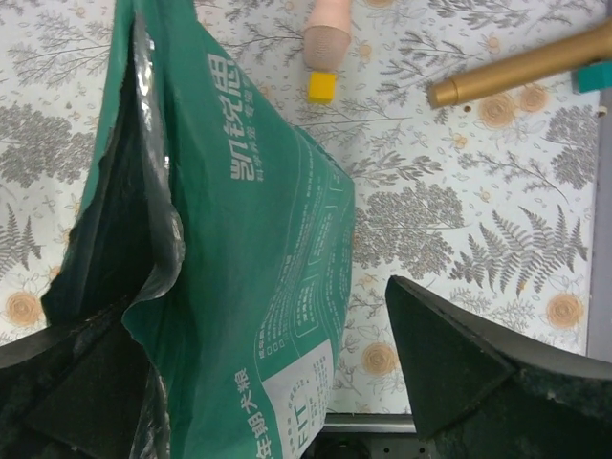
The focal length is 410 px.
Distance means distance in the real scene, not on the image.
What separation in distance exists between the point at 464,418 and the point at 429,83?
1.406 feet

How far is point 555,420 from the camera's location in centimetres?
6.3

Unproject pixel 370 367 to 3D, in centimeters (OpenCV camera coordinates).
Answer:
(7.3, 15.7, 47.4)

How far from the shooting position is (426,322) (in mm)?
115

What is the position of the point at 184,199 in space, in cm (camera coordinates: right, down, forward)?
(-3.4, -0.8, 11.3)

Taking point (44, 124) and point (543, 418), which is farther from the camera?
point (44, 124)

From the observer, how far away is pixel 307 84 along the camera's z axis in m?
0.449

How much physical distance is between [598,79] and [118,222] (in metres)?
0.508

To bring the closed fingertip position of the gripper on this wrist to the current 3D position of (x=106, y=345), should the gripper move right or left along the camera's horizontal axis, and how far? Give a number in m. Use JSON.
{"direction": "left", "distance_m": 0.038}

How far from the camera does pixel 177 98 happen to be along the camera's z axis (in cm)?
10.5

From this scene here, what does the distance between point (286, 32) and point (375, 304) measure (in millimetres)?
312

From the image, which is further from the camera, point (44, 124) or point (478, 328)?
point (44, 124)

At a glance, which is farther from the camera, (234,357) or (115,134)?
(234,357)

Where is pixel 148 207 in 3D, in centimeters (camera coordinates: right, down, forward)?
(-4.3, -0.6, 11.1)

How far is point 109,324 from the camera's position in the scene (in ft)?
0.325

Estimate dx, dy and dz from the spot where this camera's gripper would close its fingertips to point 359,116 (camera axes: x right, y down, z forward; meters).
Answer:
(0.068, -0.143, 0.306)

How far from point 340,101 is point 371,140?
0.053 metres

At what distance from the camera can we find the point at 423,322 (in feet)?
0.386

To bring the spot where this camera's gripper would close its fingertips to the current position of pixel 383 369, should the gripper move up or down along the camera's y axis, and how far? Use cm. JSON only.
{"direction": "down", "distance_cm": 13.9}

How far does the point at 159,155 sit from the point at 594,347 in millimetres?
553

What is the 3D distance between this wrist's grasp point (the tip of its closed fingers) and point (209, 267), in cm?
3.3

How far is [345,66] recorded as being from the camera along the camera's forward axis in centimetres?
45.0

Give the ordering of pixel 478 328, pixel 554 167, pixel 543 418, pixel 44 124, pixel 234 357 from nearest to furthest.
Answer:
pixel 543 418 < pixel 478 328 < pixel 234 357 < pixel 44 124 < pixel 554 167

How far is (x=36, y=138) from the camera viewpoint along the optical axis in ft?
1.418

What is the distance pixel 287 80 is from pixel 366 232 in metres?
0.186

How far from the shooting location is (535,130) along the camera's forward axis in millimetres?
469

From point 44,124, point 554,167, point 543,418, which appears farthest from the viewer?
point 554,167
